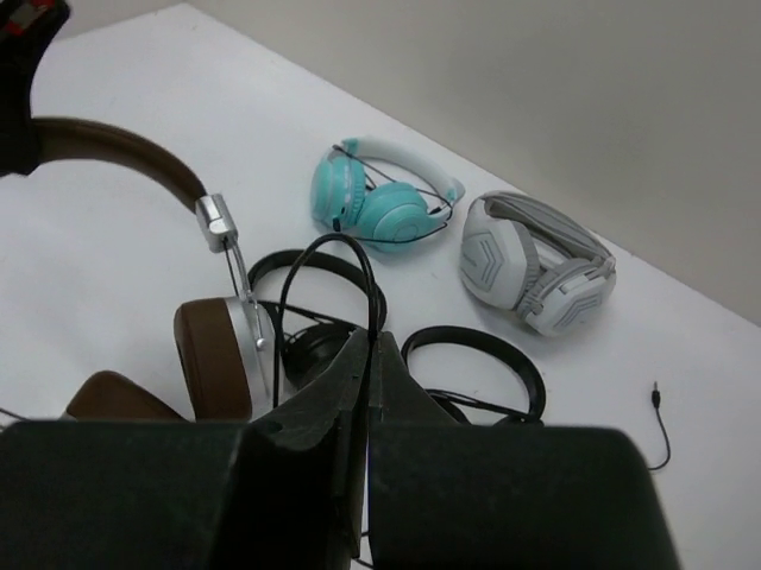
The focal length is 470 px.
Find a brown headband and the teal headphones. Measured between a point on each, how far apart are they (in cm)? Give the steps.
Brown headband: at (67, 139), depth: about 25.4 cm
Teal headphones: at (389, 216), depth: about 51.5 cm
Offset across the image: about 17.7 cm
Depth offset = 51.5 - 25.4 = 26.1 cm
Straight-line distance = sqrt(offset across the image^2 + depth offset^2) = sqrt(17.7^2 + 26.1^2) = 31.5 cm
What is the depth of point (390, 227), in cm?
51.9
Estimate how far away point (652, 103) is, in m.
0.550
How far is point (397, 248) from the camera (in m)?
0.551
